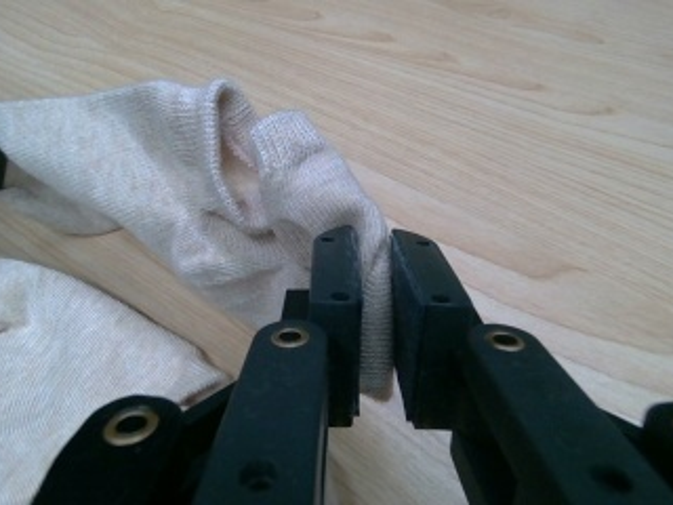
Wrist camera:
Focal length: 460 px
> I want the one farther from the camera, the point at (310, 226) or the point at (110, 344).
the point at (110, 344)
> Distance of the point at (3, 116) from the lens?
5.2 inches
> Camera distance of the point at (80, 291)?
6.0 inches
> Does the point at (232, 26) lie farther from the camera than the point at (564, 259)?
yes
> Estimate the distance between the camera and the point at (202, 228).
4.3 inches
